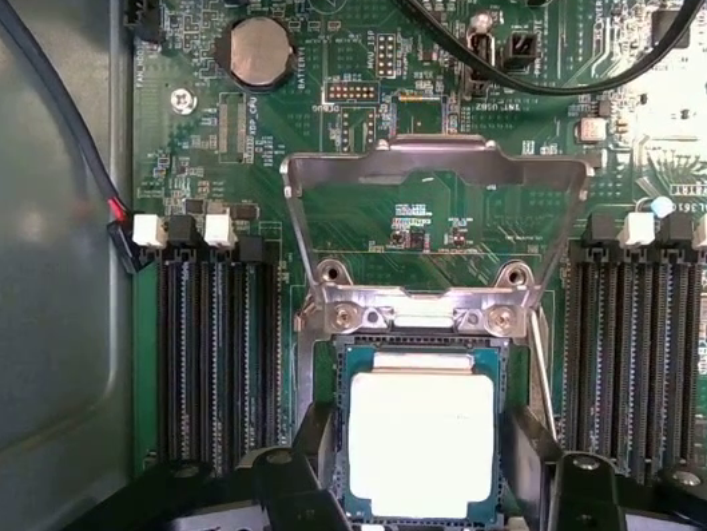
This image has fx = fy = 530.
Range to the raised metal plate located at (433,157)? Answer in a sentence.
The depth is 99 mm.

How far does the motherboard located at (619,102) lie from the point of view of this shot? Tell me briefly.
153 mm.

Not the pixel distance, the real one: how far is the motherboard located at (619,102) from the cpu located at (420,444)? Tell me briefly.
Somewhere around 118 mm.

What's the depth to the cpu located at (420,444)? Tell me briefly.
Depth: 154 mm.

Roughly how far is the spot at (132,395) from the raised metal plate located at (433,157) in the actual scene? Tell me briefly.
Close to 126 mm.

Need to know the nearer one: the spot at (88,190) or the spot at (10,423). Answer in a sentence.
The spot at (10,423) is closest.

